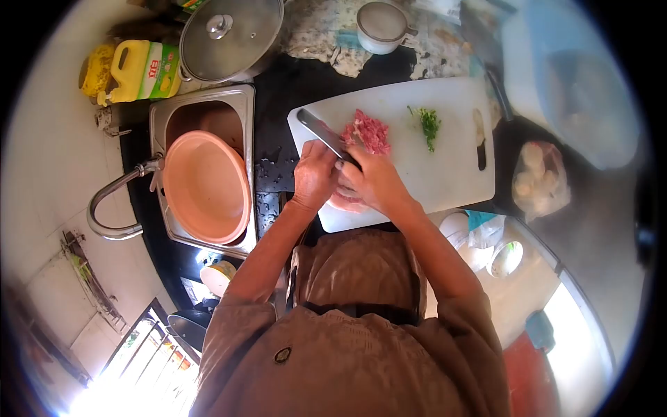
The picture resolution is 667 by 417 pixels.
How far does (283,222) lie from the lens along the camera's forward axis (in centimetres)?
37.8

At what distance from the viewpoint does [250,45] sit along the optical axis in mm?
330

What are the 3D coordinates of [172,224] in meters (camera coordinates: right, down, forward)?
(-0.528, 0.029, 0.599)

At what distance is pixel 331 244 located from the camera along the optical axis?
0.526m

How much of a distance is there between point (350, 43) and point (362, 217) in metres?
0.388

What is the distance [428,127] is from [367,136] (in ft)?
0.421

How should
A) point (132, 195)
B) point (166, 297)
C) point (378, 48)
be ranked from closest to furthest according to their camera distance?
1. point (378, 48)
2. point (132, 195)
3. point (166, 297)

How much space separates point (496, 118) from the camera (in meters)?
0.329

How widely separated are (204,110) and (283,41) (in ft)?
1.301

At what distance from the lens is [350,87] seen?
369 millimetres

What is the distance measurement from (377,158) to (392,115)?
0.135 meters

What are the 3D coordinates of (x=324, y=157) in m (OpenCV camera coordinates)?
(-0.002, -0.101, 0.361)

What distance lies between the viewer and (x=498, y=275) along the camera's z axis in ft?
3.411

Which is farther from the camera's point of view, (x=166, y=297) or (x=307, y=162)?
(x=166, y=297)

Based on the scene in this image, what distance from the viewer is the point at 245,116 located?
0.414 meters

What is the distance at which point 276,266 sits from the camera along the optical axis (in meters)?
0.351

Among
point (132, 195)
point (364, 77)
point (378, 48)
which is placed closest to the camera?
point (378, 48)

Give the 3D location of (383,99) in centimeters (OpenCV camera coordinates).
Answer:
(11.5, -22.7, 36.3)

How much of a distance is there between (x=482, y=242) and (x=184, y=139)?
46.77 inches

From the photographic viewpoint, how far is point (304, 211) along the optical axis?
0.383 m

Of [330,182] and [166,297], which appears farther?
[166,297]

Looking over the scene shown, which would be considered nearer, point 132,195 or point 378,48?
point 378,48

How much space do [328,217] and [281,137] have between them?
211 mm
